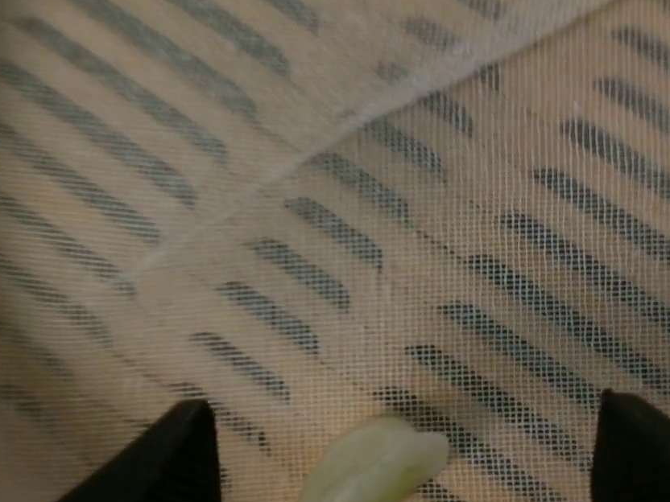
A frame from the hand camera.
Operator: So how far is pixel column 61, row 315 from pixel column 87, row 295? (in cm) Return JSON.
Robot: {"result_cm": 0.9}
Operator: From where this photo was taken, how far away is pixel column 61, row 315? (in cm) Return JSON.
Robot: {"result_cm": 19.7}
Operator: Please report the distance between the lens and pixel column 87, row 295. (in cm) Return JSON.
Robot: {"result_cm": 19.6}
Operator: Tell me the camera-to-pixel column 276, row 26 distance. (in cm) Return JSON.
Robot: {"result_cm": 19.2}
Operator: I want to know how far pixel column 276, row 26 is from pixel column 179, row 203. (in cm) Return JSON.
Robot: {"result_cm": 5.3}
